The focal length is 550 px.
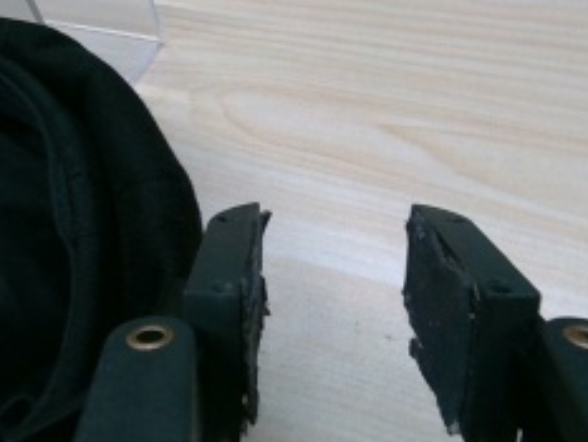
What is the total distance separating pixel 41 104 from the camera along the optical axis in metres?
0.137

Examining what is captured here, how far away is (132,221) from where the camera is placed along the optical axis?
0.435 ft

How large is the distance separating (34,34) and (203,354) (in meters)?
0.137

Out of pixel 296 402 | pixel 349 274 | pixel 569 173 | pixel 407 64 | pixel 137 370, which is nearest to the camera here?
pixel 137 370

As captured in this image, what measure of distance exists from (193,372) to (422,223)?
0.054 m

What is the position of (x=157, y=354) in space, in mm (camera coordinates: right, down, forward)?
(-16, 16, 66)

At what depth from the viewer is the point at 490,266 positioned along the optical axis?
0.080 meters

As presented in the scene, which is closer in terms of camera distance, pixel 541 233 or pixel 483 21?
pixel 541 233

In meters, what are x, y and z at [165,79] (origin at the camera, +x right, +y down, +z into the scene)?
(-0.059, -0.064, 0.248)

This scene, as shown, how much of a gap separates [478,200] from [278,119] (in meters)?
0.086

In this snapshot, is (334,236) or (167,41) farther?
(167,41)

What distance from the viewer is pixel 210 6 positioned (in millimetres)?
280

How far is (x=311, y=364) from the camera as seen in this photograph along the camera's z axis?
167 mm

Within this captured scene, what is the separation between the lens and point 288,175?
0.210 metres

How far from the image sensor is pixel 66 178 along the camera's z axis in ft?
0.451

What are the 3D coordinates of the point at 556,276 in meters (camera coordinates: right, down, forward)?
(0.085, 0.018, 0.179)

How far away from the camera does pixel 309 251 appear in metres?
0.190

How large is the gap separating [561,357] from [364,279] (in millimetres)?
117

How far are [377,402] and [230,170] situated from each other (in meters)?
0.103

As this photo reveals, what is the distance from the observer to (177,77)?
249 mm

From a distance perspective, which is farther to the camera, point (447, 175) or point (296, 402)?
point (447, 175)

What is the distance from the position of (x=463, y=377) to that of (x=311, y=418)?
0.089 m

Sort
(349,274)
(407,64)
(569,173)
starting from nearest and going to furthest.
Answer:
(349,274) < (569,173) < (407,64)
